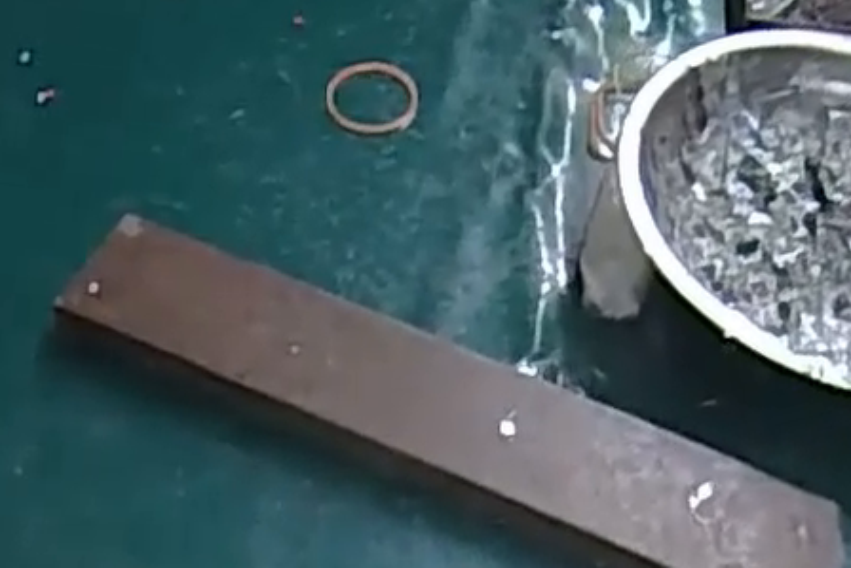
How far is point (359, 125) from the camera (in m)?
0.405
